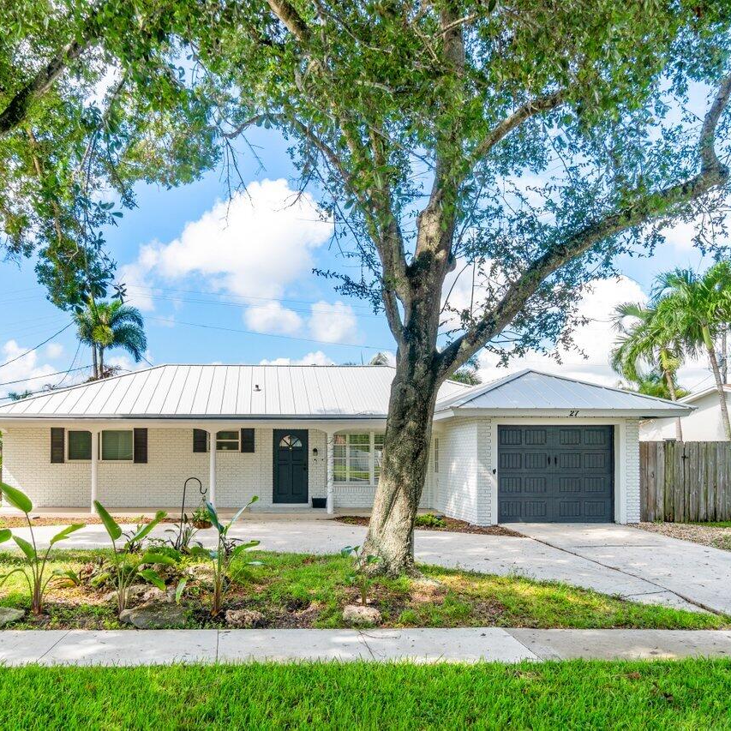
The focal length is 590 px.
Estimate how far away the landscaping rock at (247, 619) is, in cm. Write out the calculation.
Opposite edges: (224, 618), (265, 618)
True span ≈ 35.7 cm
Apparent span = 265 − 224 = 41 px
Depth = focal length × true span / apparent span = 590 × 35.7 / 41 = 513.7 cm
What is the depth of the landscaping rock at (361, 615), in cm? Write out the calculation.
Opposite edges: (342, 614), (381, 616)
True span ≈ 35.5 cm
Apparent span = √((381 − 342)² + (616 − 614)²) = 39 px
Depth = focal length × true span / apparent span = 590 × 35.5 / 39 = 537.1 cm
